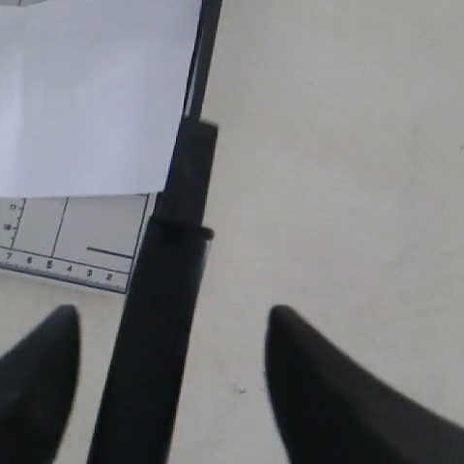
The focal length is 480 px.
How far does the paper near (50,99) sit from the gripper fingertips in centimetres?
17.3cm
